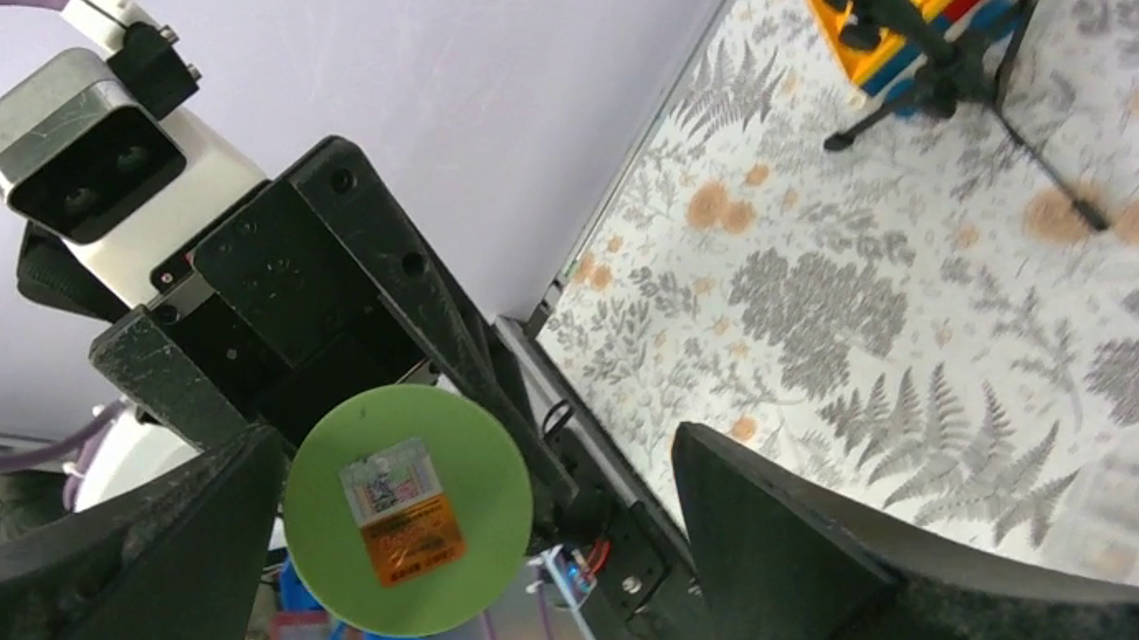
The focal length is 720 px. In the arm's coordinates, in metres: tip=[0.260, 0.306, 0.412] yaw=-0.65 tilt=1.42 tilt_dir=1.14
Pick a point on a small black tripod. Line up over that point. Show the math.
Small black tripod: pixel (954, 83)
Spot straight below the gripper: (477, 436)
Error right in the image ≈ 0.013 m
Error up in the image ≈ 0.280 m
Image right, in the arm's axes = (cos(yaw), sin(yaw)) = (cos(-0.65), sin(-0.65)) = (0.796, -0.605)
Image up, in the arm's axes = (-sin(yaw), cos(yaw)) = (0.605, 0.796)
Move = error right × image right + error up × image up = 0.013 × (0.796, -0.605) + 0.280 × (0.605, 0.796) = (0.180, 0.215) m
Goal = tip + move = (0.260, 0.306) + (0.180, 0.215) = (0.440, 0.521) m
Distance to move = √(0.180² + 0.215²) = 0.280 m
Lined up to begin with (within 0.02 m)? 0.280 ≥ 0.02, so no
